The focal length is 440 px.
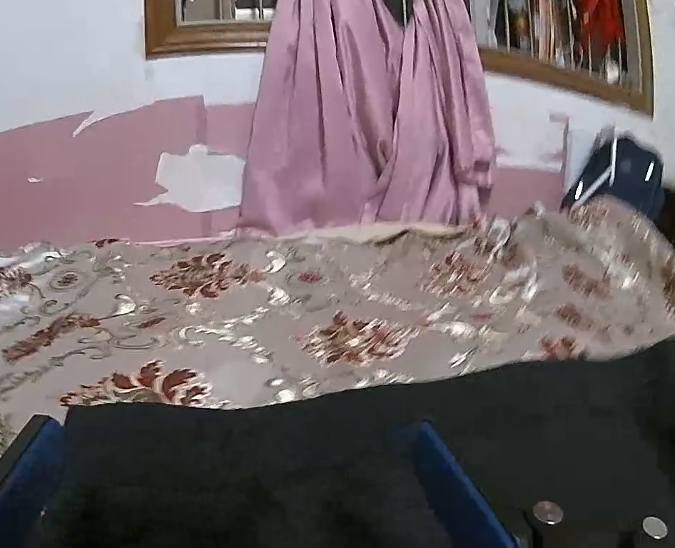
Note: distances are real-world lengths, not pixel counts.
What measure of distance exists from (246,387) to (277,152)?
2.360ft

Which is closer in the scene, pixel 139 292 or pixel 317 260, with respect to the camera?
pixel 139 292

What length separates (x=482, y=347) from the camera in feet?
1.667

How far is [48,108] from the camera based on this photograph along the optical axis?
860mm

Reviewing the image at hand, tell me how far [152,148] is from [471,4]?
0.972 meters

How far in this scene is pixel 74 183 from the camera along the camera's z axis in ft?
3.087

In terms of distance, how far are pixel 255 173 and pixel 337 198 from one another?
0.209 metres

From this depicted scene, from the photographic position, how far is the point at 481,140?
108.7 centimetres

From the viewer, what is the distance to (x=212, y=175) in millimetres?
1032

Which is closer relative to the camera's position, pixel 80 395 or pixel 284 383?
pixel 80 395

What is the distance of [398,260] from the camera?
34.66 inches

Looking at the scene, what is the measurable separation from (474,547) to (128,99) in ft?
3.598

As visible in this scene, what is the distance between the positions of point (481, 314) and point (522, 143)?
822 mm

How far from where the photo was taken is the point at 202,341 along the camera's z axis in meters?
0.495

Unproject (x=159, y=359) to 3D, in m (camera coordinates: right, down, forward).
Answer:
(-0.191, 0.094, 0.443)

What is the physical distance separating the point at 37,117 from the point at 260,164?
58.5 cm

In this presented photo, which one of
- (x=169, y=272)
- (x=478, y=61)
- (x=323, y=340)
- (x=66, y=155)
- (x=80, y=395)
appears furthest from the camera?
(x=478, y=61)

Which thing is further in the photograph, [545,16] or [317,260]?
[545,16]

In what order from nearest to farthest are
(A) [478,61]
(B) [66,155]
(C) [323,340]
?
1. (C) [323,340]
2. (B) [66,155]
3. (A) [478,61]

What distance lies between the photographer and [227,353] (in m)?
0.484

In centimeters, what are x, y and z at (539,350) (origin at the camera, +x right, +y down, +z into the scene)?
(24.5, 8.6, 48.3)

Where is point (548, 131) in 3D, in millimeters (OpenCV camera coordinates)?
(680, -439, 1219)

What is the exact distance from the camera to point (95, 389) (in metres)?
0.374
